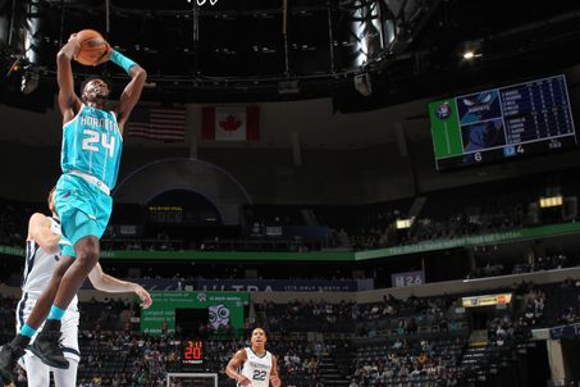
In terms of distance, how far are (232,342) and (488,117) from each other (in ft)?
51.1

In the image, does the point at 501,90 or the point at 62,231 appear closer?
the point at 62,231

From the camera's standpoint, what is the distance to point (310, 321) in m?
39.1

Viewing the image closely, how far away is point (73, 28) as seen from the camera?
3340cm

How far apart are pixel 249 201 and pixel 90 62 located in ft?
138

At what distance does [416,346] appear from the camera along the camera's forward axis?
119ft

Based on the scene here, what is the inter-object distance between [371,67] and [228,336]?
13897 mm

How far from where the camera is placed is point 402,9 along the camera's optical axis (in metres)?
24.5

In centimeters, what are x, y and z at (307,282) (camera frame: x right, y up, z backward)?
(92, -477, -4292)

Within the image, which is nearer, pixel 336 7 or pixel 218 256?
pixel 336 7

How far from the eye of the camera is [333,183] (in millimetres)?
49190

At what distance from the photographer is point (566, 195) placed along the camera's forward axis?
42.9m

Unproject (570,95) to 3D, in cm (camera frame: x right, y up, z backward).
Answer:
(1341, 473, -3974)

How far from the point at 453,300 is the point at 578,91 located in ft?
40.7

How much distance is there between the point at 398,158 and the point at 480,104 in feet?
37.1

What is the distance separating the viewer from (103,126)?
19.9ft

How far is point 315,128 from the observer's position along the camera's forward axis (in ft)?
154

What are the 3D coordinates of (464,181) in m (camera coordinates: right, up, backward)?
(9.94, 0.71, -46.96)

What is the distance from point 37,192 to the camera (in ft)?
153

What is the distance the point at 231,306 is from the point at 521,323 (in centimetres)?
1359

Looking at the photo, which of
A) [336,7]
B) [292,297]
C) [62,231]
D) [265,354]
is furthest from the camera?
[292,297]

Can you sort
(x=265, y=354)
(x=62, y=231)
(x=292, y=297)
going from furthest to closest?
(x=292, y=297) > (x=265, y=354) > (x=62, y=231)

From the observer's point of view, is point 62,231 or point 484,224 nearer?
point 62,231
